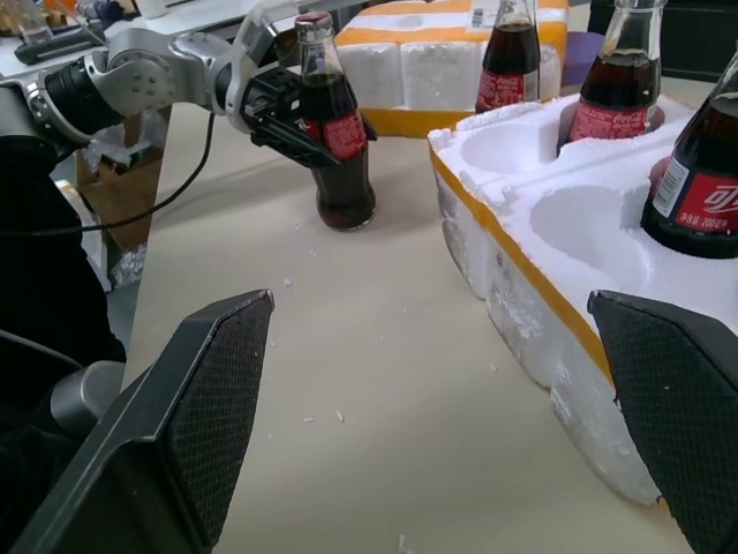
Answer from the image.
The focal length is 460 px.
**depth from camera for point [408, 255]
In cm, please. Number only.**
39.9

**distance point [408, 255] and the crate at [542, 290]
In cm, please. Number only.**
18.4

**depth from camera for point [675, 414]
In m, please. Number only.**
0.072

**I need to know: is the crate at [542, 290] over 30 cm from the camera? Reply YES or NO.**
NO.

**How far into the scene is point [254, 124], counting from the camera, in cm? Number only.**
36.9

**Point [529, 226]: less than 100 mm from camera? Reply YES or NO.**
NO.

